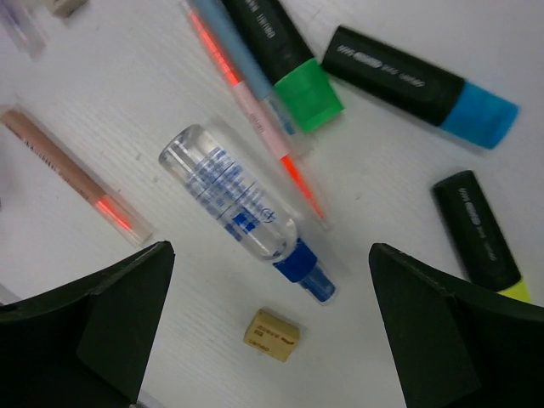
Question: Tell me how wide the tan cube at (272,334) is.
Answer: 1.3 inches

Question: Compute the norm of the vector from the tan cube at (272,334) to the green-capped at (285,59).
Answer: 6.6 inches

